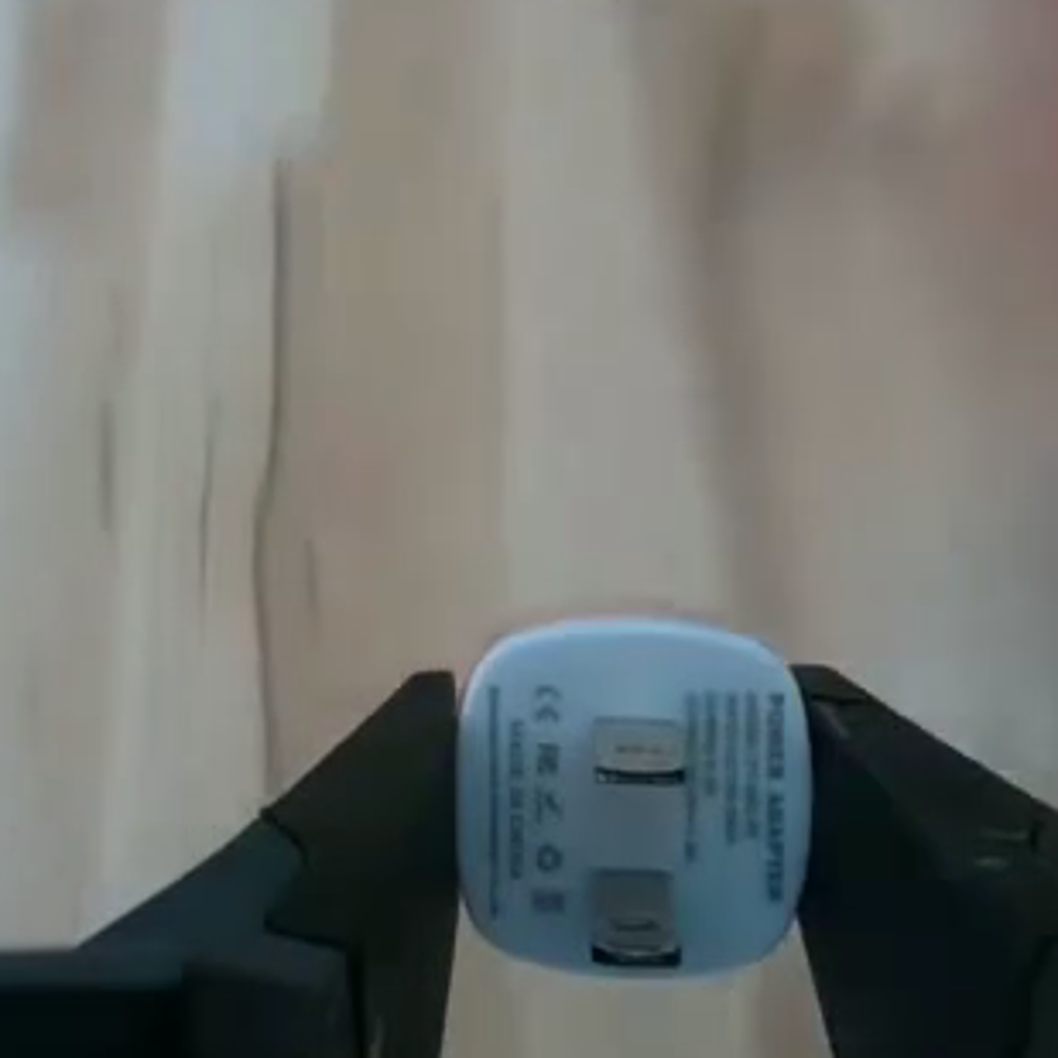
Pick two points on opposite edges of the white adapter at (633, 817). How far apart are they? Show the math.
Real size ≈ 2.8 cm
Edges: (633, 621), (633, 974)
Size in the image = 974 - 621 = 353 px
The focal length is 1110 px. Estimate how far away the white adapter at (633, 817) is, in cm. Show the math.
Depth = focal length · real size / size in the image = 1110 · 2.8 / 353 = 8.8 cm
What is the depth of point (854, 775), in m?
0.083
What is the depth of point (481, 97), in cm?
26.4
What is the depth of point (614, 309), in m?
0.245
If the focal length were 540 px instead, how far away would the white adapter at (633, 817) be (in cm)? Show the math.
Depth = focal length · real size / size in the image = 540 · 2.8 / 353 = 4.3 cm
